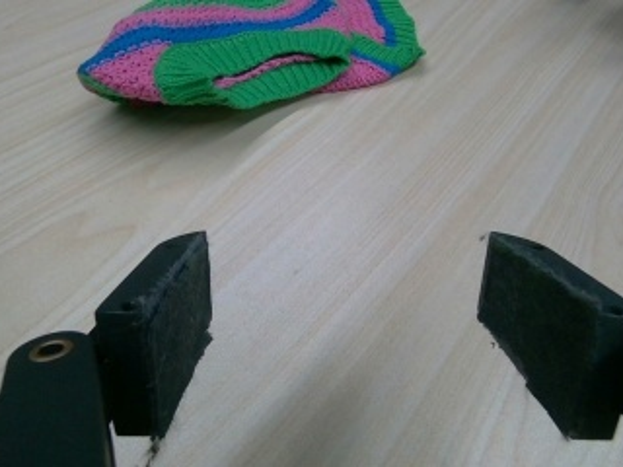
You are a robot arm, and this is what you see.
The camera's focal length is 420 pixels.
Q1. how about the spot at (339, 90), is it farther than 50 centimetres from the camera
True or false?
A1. False.

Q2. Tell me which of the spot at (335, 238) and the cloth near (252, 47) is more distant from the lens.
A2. cloth near (252, 47)

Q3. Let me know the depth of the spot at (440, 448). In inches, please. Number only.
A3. 5.3

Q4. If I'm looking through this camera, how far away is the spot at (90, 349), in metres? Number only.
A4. 0.065

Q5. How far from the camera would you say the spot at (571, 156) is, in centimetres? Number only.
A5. 22.1

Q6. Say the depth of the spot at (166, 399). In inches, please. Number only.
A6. 2.8

